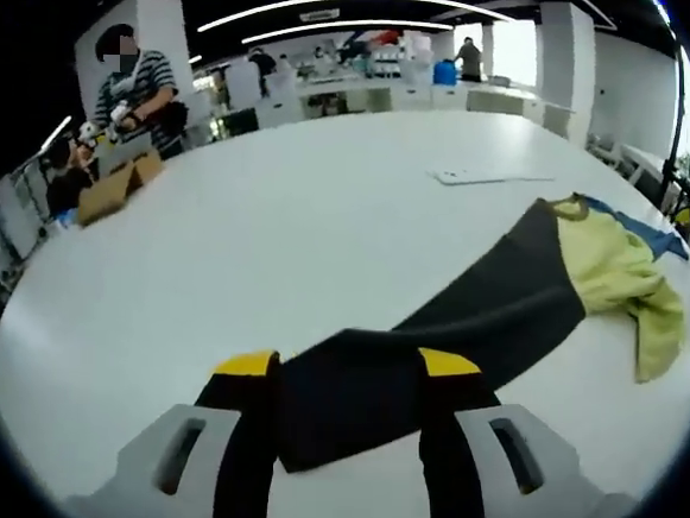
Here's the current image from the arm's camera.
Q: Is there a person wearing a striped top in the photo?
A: Yes, a person in a striped top is at the upper left.
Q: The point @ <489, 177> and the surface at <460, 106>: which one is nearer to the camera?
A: the point @ <489, 177>
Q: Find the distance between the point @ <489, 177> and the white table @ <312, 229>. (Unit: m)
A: 0.330 m
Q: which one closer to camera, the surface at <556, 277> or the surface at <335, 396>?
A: the surface at <335, 396>
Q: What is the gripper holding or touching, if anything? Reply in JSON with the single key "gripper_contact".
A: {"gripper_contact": "dark fabric of a garment"}
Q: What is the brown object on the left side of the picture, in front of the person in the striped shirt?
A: It is an open cardboard box.
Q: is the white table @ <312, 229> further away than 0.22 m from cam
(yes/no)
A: yes
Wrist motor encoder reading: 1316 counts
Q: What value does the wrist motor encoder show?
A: The wrist motor encoder shows 1316 counts.
